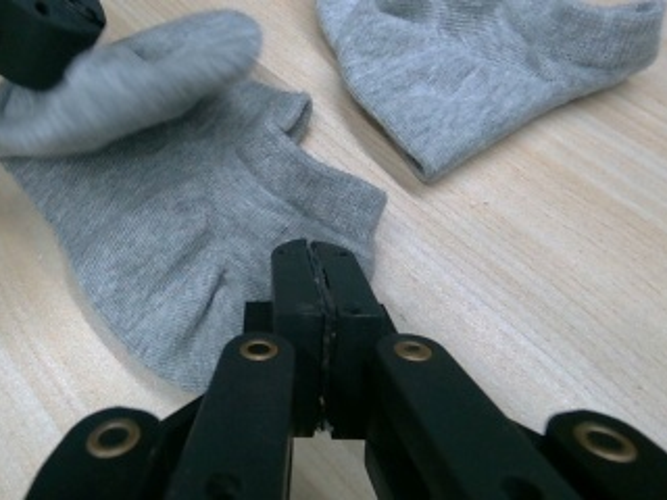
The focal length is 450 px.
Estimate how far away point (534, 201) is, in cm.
12.4
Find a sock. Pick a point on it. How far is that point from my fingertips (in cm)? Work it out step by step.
Where the fingertips would meet: pixel (306, 276), depth ≈ 11.2 cm
Sock: pixel (171, 207), depth ≈ 10.9 cm
Forward = object depth - fingertip depth = 10.9 - 11.2 = -0.3 cm
Right of the fingertips ≈ -3.2 cm
Down from the fingertips ≈ -1.7 cm
Straight-line distance = sqrt(forward^2 + right^2 + down^2) = sqrt((-0.3)^2 + (-3.2)^2 + (-1.7)^2) = 3.6 cm
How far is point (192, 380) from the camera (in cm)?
9.3
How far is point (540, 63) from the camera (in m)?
0.129
